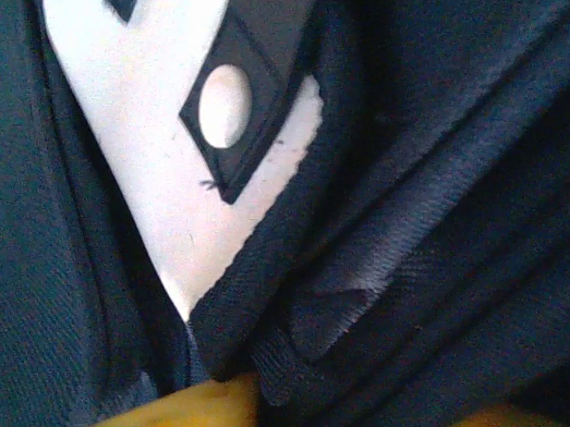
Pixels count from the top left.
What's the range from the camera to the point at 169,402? Roughly 7.5 cm from the viewpoint.
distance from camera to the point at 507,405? 6.9 cm, roughly.
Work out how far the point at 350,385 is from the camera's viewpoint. The depth is 6.6 cm.
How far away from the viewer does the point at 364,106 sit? Approximately 6.9 cm.
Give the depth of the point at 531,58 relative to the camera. 5.0 cm or so.
